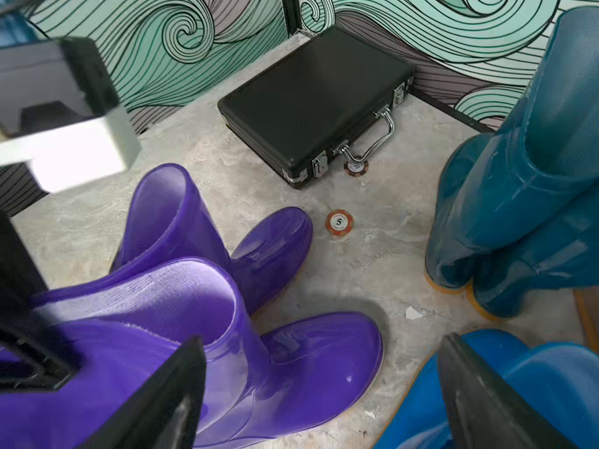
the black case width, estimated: 205 mm
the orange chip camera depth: 434 mm
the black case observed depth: 482 mm
